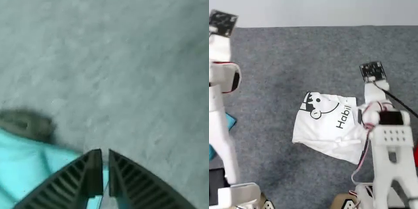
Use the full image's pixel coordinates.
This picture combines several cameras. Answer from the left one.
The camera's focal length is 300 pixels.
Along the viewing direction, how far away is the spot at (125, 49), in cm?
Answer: Roughly 27.5 centimeters.
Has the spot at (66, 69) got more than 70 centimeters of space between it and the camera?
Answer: nope
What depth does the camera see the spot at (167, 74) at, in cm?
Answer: Looks like 26.9 centimeters.
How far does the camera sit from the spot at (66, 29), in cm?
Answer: It's roughly 28.3 centimeters from the lens.
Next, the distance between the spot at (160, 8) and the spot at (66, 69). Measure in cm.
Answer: Estimated: 10.2 centimeters.
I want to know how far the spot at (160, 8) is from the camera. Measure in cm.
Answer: Close to 26.9 centimeters.
